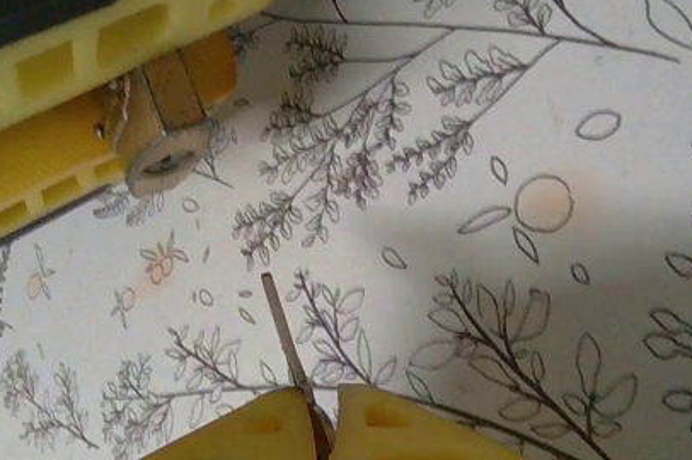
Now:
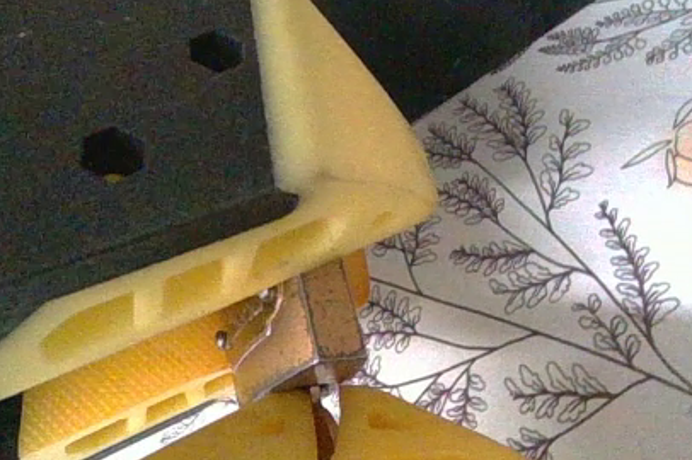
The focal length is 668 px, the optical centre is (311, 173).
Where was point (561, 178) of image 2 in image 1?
out of view
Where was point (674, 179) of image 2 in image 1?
out of view
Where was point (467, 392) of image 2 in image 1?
[393, 100]
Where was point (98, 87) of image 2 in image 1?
moved
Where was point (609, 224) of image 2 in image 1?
out of view
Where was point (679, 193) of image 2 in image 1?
out of view
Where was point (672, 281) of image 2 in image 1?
out of view
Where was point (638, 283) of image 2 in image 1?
out of view
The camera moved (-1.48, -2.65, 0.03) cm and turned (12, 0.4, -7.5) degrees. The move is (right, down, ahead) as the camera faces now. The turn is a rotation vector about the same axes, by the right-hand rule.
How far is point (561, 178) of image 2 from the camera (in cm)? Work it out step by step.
Same point in image 1: out of view, so can't triangulate
Estimated depth ≈ 13.3 cm
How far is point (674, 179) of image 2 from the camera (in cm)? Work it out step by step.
Same point in image 1: out of view, so can't triangulate
Estimated depth ≈ 11.8 cm
